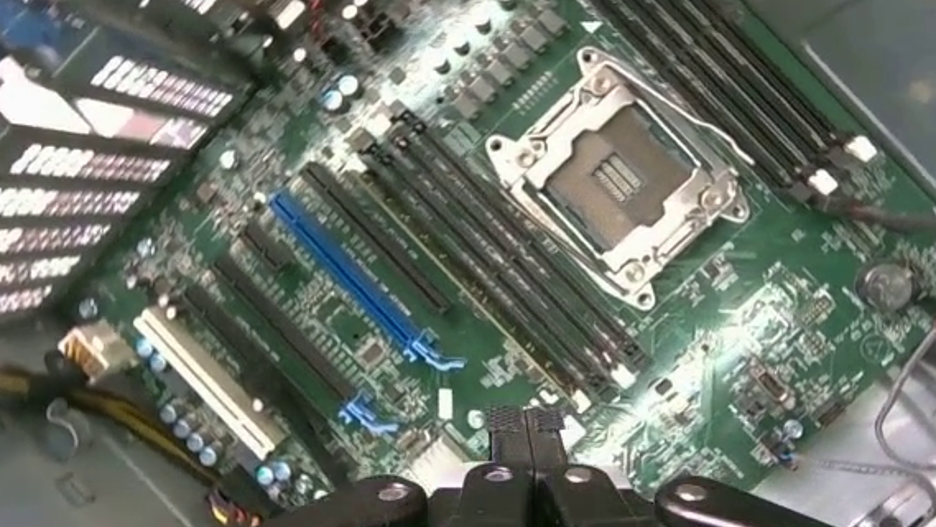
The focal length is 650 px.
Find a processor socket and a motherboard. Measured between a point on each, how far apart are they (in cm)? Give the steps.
Processor socket: pixel (617, 172), depth ≈ 28.6 cm
Motherboard: pixel (530, 172), depth ≈ 28.5 cm
Offset in the image plane ≈ 3.9 cm
Depth offset = 28.6 − 28.5 = 0.1 cm
Distance = √(offset in the image plane² + depth offset²) = √(3.9² + 0.1²) = 3.9 cm
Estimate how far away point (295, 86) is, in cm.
29.7
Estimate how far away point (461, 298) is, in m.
0.295
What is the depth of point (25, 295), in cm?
28.3
